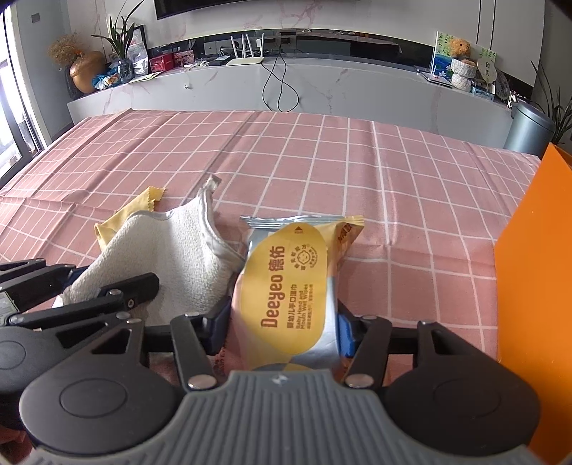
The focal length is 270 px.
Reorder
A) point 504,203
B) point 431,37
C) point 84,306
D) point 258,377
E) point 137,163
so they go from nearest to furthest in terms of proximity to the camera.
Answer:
point 258,377 < point 84,306 < point 504,203 < point 137,163 < point 431,37

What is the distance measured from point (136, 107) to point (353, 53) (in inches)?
55.41

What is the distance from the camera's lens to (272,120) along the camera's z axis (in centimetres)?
37.8

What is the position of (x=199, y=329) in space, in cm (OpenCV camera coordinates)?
(-3.4, 3.6, 10.1)

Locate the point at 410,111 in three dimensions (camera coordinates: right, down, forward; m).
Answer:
(0.647, -0.660, 1.142)

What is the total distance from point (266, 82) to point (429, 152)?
3.874 feet

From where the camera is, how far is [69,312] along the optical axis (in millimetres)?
91

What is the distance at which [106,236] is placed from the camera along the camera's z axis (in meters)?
0.212

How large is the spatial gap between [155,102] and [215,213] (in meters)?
1.627

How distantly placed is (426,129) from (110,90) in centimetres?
201.3

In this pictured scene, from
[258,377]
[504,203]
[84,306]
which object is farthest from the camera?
[504,203]

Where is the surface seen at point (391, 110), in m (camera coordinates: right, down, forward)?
(0.550, -0.666, 1.170)

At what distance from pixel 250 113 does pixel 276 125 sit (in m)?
0.070

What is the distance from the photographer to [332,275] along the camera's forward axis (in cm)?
12.5

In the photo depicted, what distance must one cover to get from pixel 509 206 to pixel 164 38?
199.5 centimetres

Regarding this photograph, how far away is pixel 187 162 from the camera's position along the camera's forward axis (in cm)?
30.9

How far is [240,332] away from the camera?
4.61 inches

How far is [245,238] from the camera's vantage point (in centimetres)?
21.9

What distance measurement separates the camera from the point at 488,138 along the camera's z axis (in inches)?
42.09

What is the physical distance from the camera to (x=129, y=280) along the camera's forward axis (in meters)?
0.141

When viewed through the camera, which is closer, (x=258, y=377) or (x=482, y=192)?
(x=258, y=377)

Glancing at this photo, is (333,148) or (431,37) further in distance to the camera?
(431,37)

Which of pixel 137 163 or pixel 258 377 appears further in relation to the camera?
pixel 137 163
